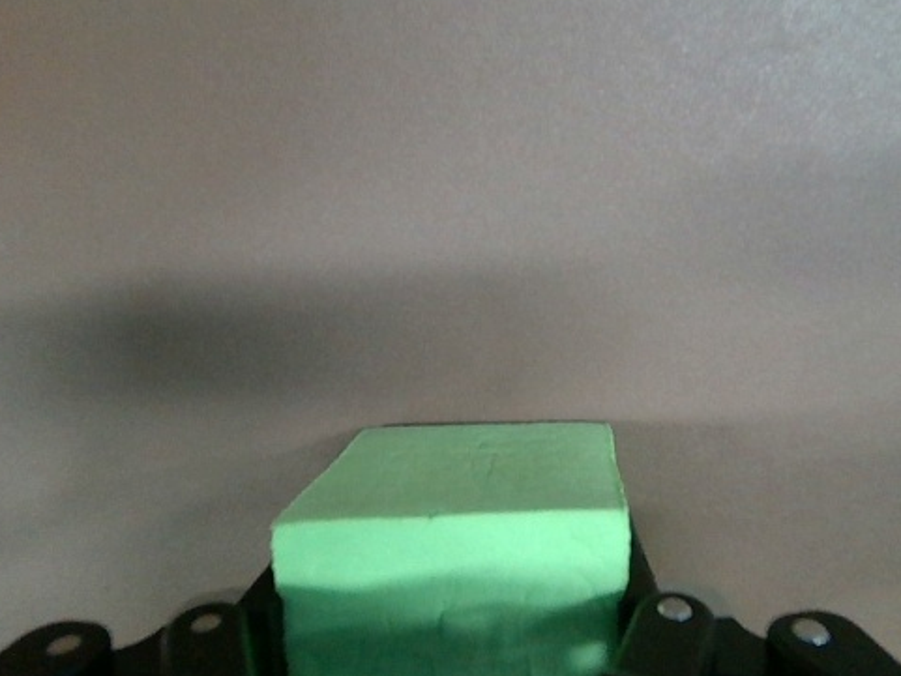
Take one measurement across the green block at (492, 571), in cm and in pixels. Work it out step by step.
True size ≈ 5.9 cm
Opposite edges: (274, 571), (626, 571)
Size in the image = 626 - 274 = 352 px
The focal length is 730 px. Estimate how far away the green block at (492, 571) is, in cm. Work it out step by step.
Depth = focal length × true size / size in the image = 730 × 5.9 / 352 = 12.2 cm
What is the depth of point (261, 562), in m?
0.188
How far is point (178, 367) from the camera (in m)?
0.182
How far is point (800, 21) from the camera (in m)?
0.158
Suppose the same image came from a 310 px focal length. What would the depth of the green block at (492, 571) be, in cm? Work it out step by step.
Depth = focal length × true size / size in the image = 310 × 5.9 / 352 = 5.2 cm
